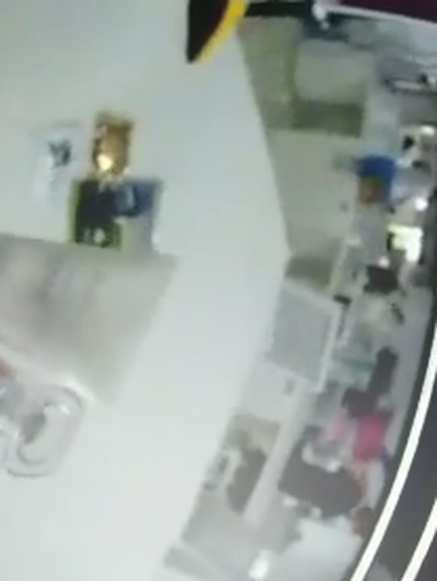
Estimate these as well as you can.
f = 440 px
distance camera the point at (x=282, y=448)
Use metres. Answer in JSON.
{"estimate_m": 2.6}

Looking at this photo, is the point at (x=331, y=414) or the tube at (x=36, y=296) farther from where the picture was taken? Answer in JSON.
{"estimate": "point at (x=331, y=414)"}

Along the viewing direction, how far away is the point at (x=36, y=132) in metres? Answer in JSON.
{"estimate_m": 0.3}

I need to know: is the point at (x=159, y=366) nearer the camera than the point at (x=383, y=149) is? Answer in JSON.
{"estimate": true}

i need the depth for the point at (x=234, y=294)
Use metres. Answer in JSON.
{"estimate_m": 0.9}

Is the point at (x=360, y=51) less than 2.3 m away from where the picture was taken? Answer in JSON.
{"estimate": false}

